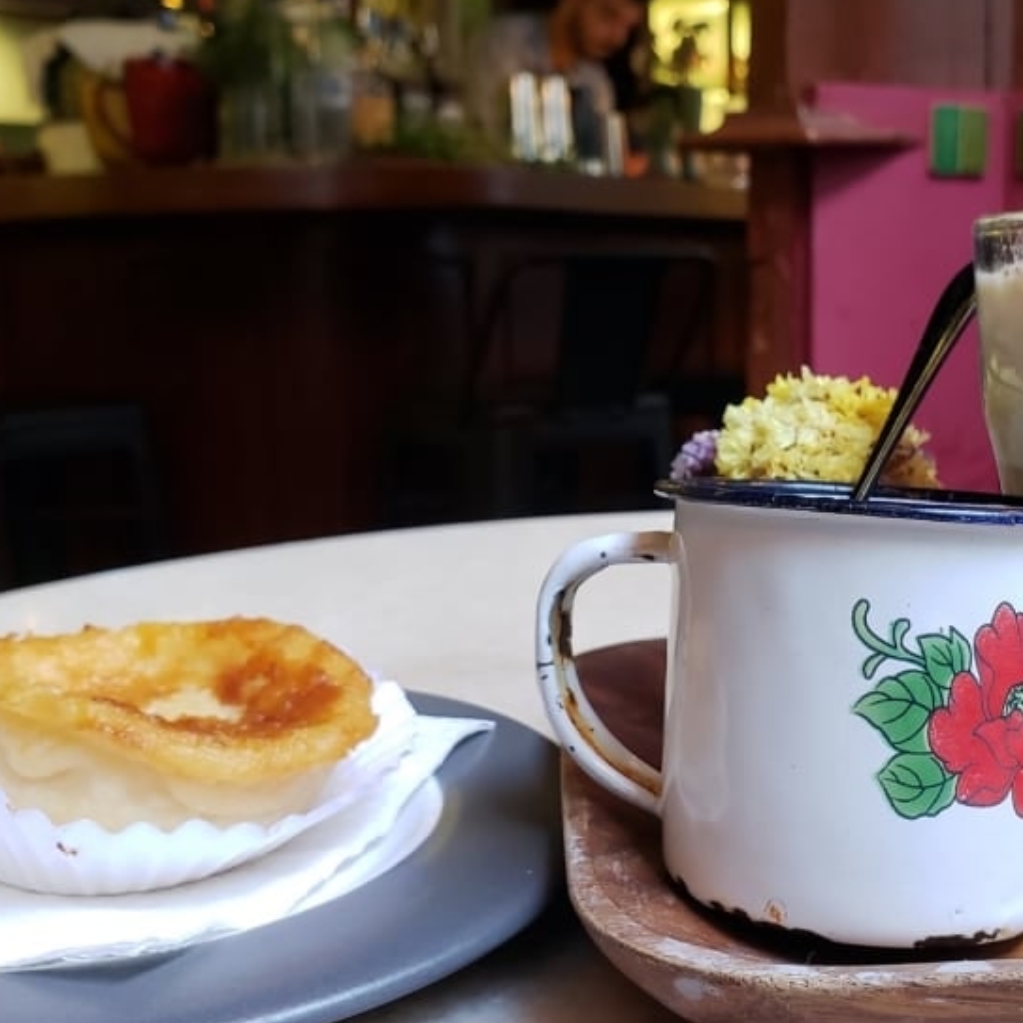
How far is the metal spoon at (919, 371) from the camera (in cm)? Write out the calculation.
Opposite edges: (975, 275), (851, 496)
True size across the view ≈ 8.5 cm
Size in pixels = √((975 - 851)² + (496 - 275)²) = 253 px
Focal length ≈ 1530 px
Distance from the camera = focal length × true size / size in pixels = 1530 × 8.5 / 253 = 51.4 cm
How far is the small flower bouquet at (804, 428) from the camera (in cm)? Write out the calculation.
Opposite edges: (671, 462), (937, 470)
True size across the view ≈ 12.5 cm
Size in pixels = √((937 - 671)² + (470 - 462)²) = 266 px
Distance from the camera = focal length × true size / size in pixels = 1530 × 12.5 / 266 = 71.9 cm
